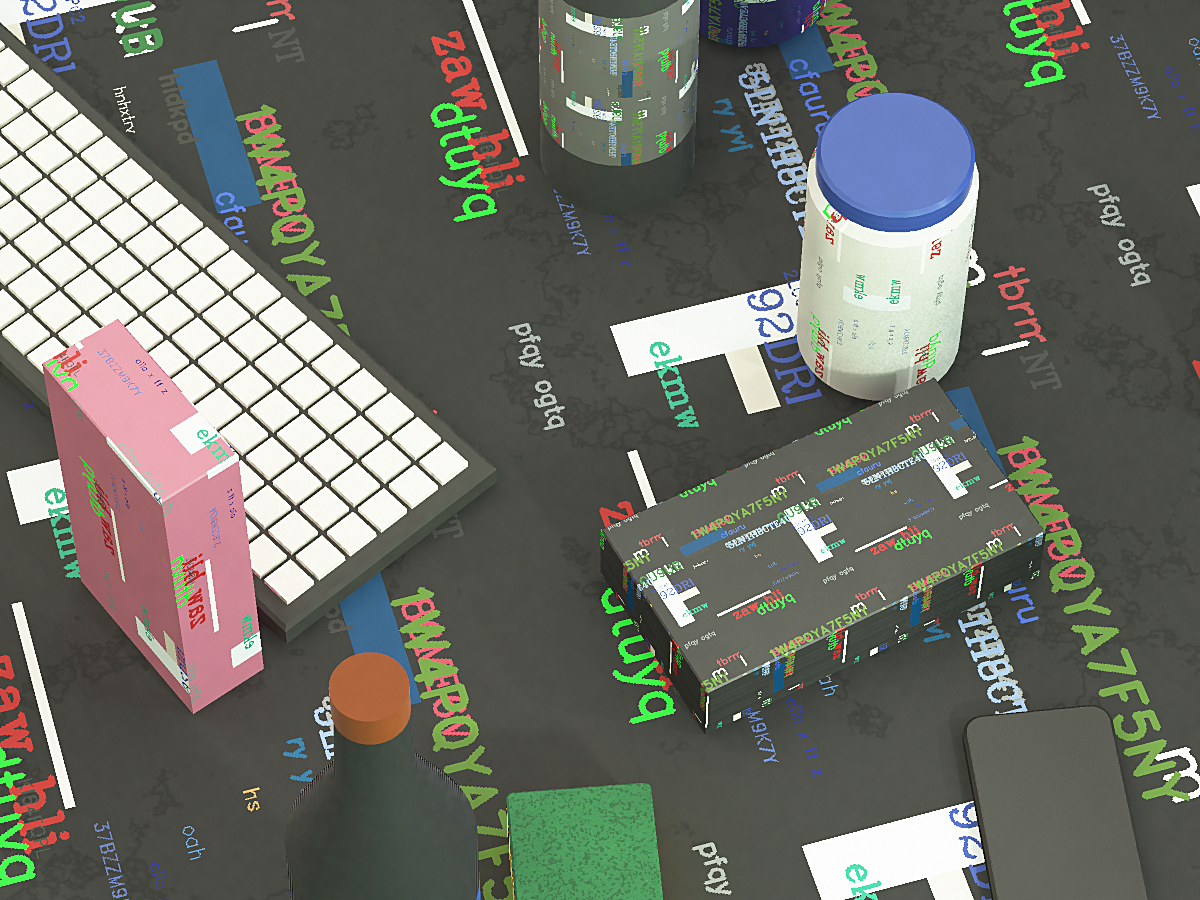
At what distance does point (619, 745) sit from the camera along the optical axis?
1.93 meters

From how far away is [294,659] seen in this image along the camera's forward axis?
195.6cm

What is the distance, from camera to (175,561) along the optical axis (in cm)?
183.5

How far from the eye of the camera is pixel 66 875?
1893 mm

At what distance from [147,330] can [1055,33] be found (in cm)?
48.5

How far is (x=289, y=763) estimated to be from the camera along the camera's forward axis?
6.317ft

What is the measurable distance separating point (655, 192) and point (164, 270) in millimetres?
241

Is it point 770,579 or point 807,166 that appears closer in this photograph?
point 770,579

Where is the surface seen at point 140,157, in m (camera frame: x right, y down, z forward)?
(-0.224, -0.143, 2.099)

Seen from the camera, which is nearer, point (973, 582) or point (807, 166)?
point (973, 582)

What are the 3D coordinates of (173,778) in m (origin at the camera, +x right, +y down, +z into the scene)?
(-0.190, 0.147, 1.921)

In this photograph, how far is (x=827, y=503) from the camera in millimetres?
1959

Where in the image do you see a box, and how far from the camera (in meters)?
(155,514), 1.812 meters

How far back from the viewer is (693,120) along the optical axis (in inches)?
81.80

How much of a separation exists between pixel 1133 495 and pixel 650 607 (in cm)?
24.4

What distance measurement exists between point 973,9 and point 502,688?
46.2 cm

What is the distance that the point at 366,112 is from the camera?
6.997 feet
